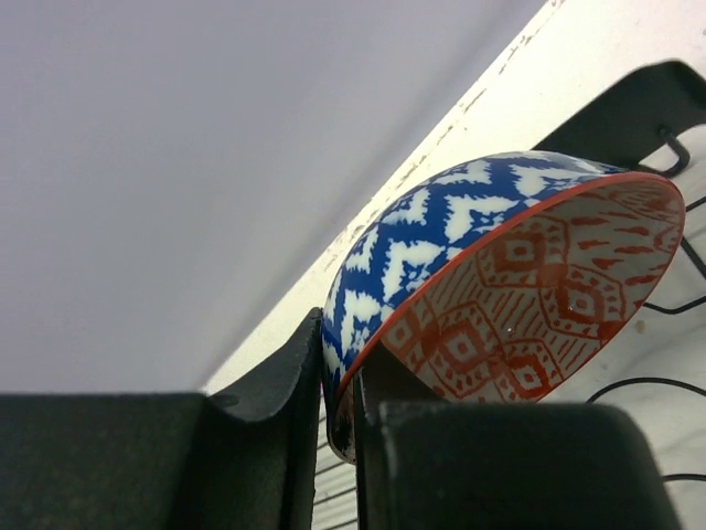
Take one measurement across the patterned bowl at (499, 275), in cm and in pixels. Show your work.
True size ≈ 10.8 cm
Edges: (323, 341), (683, 220)
Size in the image = √((683 − 323)² + (341 − 220)²) = 380 px
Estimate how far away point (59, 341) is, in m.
0.439
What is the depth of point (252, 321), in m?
0.498
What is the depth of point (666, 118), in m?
0.157
